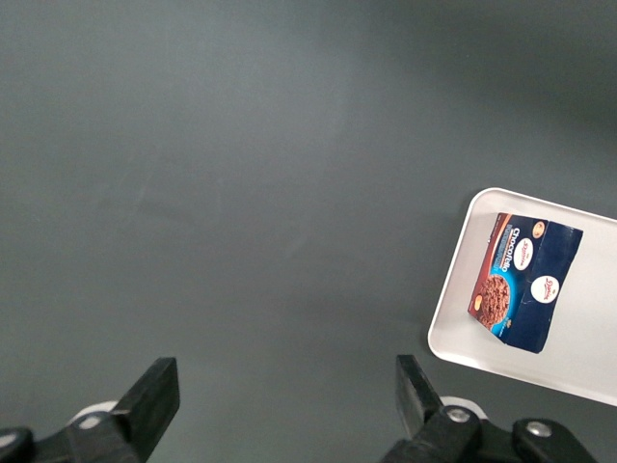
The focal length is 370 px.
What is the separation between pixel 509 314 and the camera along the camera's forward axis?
44.6cm

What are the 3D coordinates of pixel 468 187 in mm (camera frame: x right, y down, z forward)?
(223, -70, 531)

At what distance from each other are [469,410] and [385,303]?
1.507 feet

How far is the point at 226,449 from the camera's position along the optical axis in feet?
1.968

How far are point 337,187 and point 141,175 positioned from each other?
0.290 meters

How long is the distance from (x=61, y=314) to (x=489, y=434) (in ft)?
2.162

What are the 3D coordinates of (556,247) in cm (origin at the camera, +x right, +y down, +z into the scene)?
(27.4, 1.2, 41.5)

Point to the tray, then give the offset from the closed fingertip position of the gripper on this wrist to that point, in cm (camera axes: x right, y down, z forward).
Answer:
(588, 361), offset (42.6, 13.4, 39.2)

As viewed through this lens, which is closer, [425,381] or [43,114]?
[425,381]

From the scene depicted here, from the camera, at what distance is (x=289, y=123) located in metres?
0.530

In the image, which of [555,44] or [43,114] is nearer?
[555,44]

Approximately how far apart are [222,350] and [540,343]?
43.2 cm

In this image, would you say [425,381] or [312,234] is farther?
[312,234]

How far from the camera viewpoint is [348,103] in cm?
52.3

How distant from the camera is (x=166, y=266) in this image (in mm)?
566

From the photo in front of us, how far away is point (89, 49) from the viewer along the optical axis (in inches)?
20.83

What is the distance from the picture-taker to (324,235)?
1.799 feet

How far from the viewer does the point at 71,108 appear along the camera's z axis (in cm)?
54.1

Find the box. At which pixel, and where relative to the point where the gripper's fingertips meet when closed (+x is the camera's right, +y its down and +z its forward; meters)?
(526,283), offset (0.260, 0.001, 0.265)
